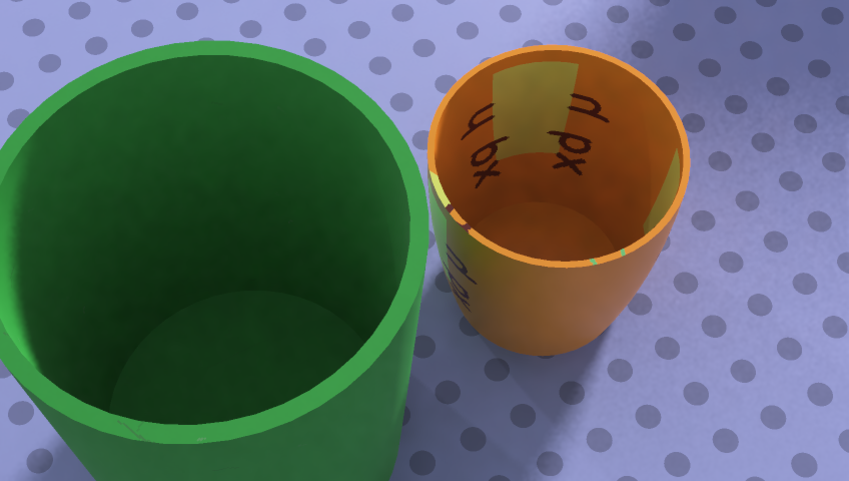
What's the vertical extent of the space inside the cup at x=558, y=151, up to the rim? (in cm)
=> 5.1 centimetres.
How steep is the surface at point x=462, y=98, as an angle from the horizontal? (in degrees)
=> 89 deg.
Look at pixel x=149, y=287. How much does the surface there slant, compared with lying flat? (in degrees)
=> 87 deg.
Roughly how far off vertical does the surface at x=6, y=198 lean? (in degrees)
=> 3 deg.
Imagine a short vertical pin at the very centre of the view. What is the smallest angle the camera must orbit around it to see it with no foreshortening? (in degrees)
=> 61 deg.
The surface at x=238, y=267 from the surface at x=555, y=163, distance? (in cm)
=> 7.3 centimetres.
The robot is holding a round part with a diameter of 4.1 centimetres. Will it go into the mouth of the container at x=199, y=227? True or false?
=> True.
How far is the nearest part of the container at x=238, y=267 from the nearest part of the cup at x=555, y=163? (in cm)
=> 1.1 centimetres.
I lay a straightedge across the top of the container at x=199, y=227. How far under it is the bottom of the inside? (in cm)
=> 8.0 centimetres.
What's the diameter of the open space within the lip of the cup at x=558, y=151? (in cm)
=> 4.8 centimetres.
